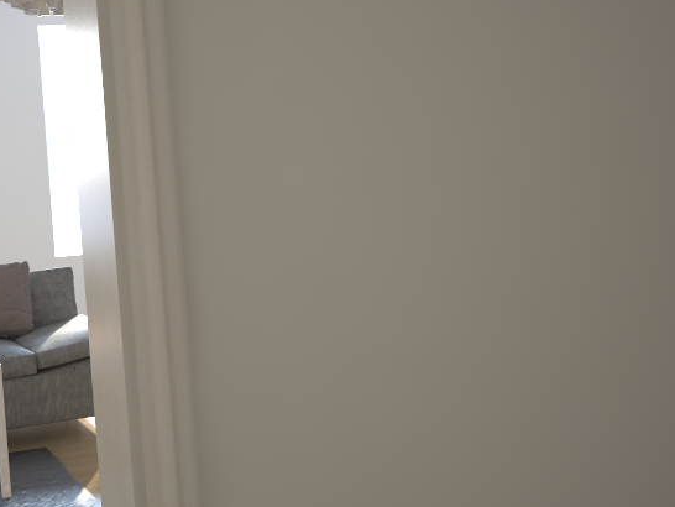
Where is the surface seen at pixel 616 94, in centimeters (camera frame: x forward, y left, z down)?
(125, -32, -18)

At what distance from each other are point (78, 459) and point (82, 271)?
11.9 ft

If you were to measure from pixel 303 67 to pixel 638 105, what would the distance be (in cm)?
42

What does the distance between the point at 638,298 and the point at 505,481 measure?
10.4 inches

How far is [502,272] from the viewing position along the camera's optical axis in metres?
1.19

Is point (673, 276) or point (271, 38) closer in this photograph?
point (271, 38)

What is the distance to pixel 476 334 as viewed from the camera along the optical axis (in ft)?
3.87

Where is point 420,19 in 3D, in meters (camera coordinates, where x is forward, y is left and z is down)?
(1.14, -0.09, -0.24)

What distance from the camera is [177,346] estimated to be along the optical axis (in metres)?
1.02

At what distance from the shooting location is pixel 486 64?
1.18m

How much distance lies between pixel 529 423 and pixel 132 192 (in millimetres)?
507

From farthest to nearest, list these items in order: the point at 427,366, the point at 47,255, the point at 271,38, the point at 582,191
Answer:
the point at 47,255
the point at 582,191
the point at 427,366
the point at 271,38

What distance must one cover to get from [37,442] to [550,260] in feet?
13.9

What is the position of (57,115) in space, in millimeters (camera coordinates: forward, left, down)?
(8233, 2136, -1050)

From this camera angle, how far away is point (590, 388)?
125cm

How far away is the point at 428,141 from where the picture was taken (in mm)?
1148

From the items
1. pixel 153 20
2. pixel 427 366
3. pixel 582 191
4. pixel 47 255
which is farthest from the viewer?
pixel 47 255

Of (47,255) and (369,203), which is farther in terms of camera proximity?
(47,255)

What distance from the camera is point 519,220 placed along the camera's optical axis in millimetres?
1200

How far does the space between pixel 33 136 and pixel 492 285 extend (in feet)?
23.6

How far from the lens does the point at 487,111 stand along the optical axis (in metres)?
1.18

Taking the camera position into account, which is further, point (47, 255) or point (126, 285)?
point (47, 255)

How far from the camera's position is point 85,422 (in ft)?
17.7
